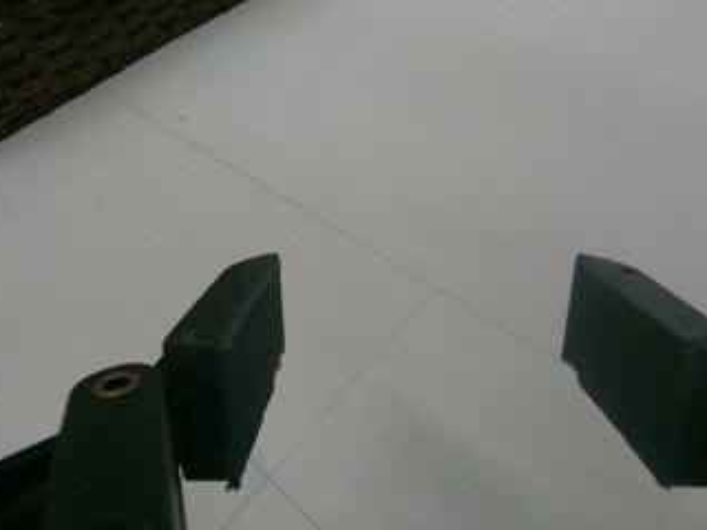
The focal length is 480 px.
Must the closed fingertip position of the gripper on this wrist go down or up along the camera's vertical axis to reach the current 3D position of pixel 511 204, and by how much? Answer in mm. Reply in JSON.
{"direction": "up", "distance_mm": 34}

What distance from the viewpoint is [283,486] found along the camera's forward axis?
15.5 centimetres

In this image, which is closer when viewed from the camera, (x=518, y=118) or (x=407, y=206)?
(x=407, y=206)

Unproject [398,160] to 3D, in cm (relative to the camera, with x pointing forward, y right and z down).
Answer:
(24.1, 2.3, -5.3)

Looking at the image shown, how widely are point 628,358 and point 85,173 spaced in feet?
0.941

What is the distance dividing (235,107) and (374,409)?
0.208 m

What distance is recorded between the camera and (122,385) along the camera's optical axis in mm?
68

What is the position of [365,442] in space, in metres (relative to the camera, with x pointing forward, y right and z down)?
(0.159, 0.004, 0.059)

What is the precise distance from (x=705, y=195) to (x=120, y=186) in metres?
0.284

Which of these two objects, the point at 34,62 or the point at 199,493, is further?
the point at 34,62

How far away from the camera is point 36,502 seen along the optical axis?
0.063 m

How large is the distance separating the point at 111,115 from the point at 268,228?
15.7 cm

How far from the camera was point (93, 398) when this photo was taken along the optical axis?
65 mm

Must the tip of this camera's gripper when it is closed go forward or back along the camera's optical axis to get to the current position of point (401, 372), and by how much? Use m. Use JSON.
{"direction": "forward", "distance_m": 0.060}

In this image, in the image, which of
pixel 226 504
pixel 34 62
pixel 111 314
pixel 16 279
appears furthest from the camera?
pixel 34 62

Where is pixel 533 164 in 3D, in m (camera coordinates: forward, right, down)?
(0.224, 0.086, -0.048)

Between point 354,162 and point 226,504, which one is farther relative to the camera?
point 354,162

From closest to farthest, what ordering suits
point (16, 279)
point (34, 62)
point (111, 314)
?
point (111, 314) → point (16, 279) → point (34, 62)

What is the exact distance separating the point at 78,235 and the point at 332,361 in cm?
15.3

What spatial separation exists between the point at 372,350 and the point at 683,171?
16.1 centimetres

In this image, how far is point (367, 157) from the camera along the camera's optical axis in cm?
24.7

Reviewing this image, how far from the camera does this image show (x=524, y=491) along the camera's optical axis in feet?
0.463

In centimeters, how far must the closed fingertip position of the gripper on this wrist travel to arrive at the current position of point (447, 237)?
9.9

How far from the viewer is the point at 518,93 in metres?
0.258

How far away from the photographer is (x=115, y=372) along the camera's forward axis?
7.1cm

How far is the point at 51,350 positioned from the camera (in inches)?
8.08

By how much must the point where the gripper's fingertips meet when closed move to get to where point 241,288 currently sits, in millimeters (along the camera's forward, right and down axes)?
(-24, -35, -2)
